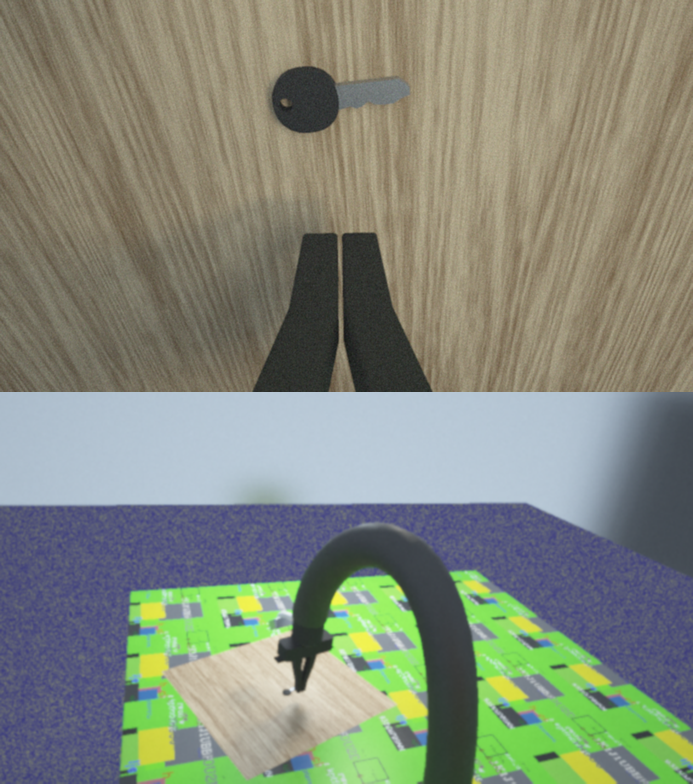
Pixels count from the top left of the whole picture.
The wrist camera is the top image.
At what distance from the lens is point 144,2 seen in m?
0.122

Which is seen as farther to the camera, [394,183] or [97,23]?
[394,183]

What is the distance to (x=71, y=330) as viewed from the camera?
19.8 centimetres

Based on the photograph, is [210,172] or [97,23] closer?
[97,23]

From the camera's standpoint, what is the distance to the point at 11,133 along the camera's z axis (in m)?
0.144

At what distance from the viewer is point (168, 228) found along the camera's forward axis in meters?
0.165

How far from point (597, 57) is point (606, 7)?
0.013m

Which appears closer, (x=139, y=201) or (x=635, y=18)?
(x=635, y=18)

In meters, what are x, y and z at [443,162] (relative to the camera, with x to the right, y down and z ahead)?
(0.031, -0.011, 0.149)

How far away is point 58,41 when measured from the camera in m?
0.128

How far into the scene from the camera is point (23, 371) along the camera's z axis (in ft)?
0.704

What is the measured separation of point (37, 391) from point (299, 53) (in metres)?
0.213

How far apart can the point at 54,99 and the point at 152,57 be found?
35 mm

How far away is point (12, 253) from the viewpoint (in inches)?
6.80

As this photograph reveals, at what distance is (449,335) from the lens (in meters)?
0.197

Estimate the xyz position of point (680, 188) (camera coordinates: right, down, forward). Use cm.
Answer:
(11.1, -0.2, 15.4)

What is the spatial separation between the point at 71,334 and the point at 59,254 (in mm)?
47
